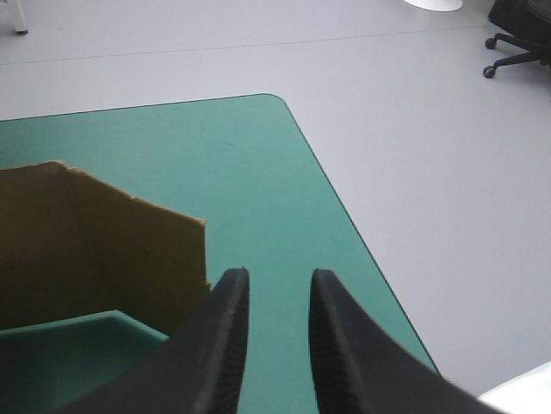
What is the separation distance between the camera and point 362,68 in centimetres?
76.2

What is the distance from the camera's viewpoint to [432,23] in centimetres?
92.4

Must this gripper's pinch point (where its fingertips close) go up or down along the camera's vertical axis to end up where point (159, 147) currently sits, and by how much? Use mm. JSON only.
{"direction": "up", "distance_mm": 84}

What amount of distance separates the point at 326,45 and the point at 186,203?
473mm

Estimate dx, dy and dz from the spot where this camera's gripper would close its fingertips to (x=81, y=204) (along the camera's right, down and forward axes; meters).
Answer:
(-0.139, -0.019, 0.183)

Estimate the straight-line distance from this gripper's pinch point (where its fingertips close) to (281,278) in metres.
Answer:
0.33

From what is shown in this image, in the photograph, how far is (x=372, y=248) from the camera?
1.558 ft

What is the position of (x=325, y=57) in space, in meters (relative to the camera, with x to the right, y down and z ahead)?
(0.094, -0.237, 0.783)

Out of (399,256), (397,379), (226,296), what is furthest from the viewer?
(399,256)

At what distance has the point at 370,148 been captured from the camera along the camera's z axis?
1.977 ft

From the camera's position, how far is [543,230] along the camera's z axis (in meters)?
0.52

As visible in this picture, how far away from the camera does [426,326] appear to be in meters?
0.41

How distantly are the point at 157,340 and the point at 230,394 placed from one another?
325 millimetres

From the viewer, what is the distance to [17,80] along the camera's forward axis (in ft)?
2.13

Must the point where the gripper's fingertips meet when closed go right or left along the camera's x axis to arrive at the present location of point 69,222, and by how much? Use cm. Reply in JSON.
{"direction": "left", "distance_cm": 15.2}

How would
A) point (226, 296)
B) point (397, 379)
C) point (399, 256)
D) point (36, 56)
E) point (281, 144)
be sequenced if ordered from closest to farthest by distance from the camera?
point (397, 379), point (226, 296), point (399, 256), point (281, 144), point (36, 56)

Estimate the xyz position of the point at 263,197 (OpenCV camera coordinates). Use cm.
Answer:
(-1.3, 1.2, 52.1)

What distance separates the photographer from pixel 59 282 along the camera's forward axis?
35.0cm

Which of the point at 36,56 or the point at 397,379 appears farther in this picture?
the point at 36,56

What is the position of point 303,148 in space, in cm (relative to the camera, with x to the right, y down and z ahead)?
(4.0, -5.3, 59.2)

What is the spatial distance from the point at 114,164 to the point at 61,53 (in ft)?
1.00

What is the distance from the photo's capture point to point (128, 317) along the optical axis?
1.296 ft

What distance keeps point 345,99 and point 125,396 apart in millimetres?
662

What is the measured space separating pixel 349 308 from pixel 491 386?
0.36 m

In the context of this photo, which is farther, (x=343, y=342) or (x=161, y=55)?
(x=161, y=55)

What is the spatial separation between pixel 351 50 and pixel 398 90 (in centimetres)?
14.8
